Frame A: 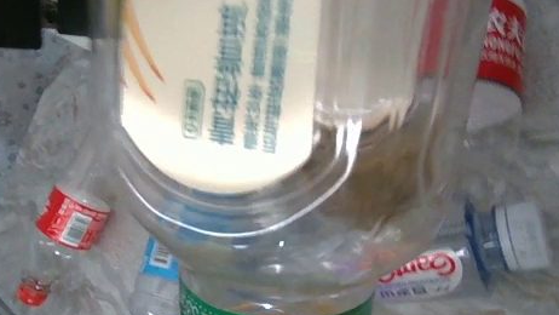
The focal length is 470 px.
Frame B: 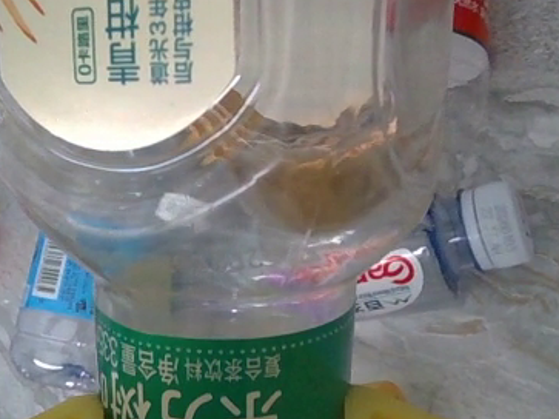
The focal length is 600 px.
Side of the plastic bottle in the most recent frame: left.
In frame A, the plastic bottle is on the right.
